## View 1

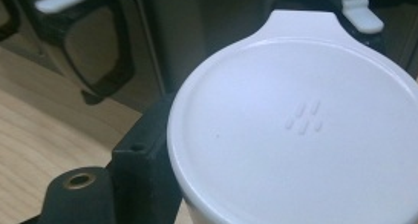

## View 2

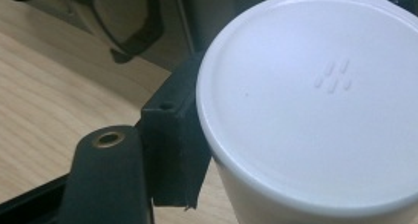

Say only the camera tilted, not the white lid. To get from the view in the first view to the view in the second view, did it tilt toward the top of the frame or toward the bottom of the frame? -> Toward the bottom of the frame
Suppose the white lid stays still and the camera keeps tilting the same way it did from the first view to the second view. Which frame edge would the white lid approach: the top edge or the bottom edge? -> The top edge
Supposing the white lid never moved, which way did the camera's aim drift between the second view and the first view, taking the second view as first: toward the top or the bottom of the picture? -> The top
